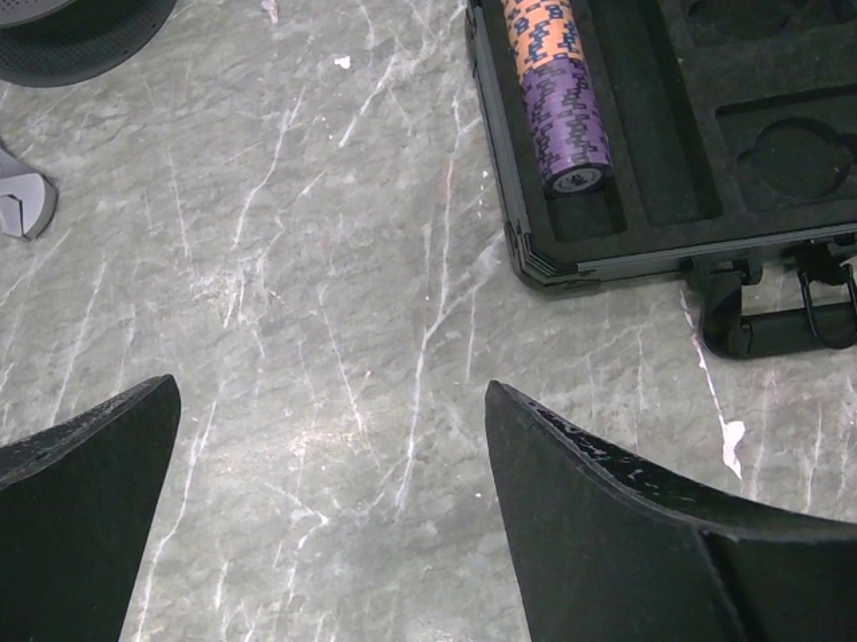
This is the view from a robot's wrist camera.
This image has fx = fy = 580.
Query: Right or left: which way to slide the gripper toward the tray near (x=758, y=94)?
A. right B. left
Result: A.
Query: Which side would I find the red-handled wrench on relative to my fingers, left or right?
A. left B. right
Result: A.
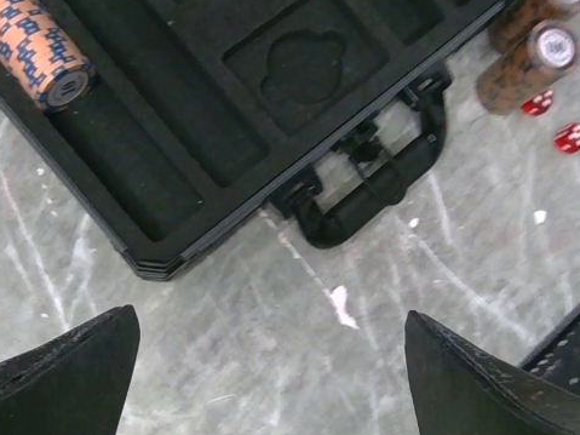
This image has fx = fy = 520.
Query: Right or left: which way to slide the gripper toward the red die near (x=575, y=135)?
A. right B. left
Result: A.
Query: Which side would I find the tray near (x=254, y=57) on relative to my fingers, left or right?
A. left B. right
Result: A.
